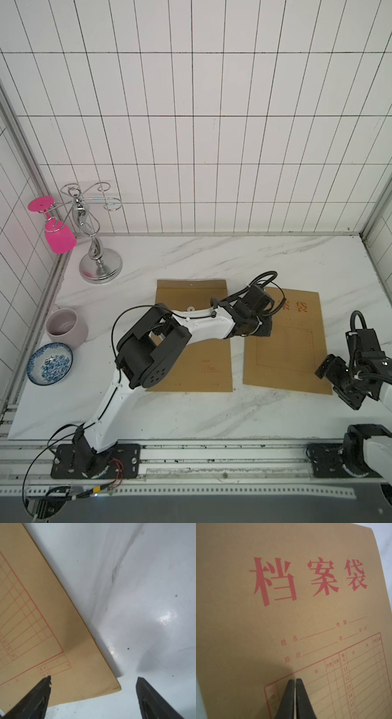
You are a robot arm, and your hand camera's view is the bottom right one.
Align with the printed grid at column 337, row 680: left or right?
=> right
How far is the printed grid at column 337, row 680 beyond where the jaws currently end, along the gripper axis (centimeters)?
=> 1.5
